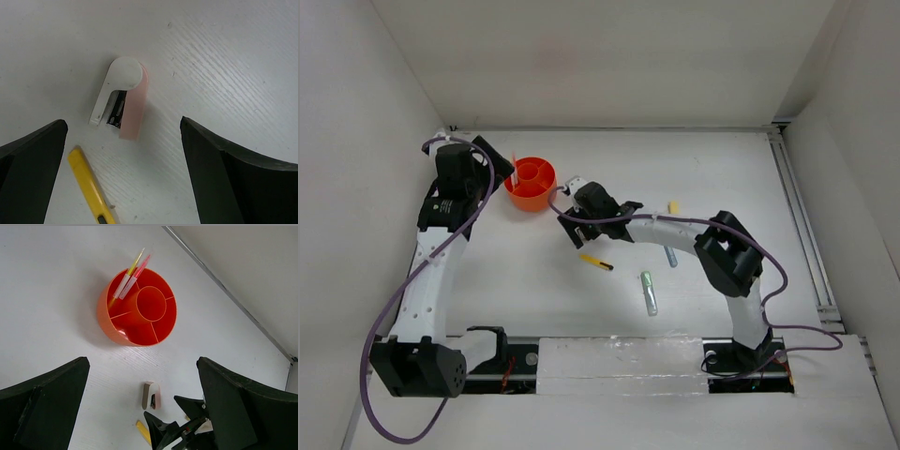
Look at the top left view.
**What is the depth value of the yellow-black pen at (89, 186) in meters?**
0.192 meters

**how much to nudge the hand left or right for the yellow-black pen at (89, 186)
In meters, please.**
0.032 meters left

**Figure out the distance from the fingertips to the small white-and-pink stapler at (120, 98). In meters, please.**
0.025 meters

